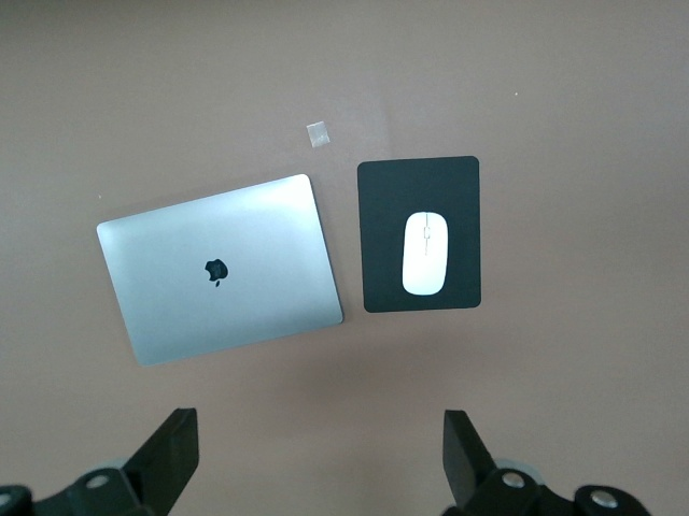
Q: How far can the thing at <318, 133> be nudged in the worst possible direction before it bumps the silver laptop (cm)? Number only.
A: 3.9
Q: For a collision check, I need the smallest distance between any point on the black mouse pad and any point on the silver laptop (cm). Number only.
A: 3.3
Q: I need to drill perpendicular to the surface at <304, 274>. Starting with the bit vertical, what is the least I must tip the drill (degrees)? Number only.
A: 1
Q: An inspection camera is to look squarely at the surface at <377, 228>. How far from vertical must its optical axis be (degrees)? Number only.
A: 0
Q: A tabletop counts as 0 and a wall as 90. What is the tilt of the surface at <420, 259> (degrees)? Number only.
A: 1
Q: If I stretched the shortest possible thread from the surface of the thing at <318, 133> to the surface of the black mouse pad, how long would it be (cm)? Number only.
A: 5.0
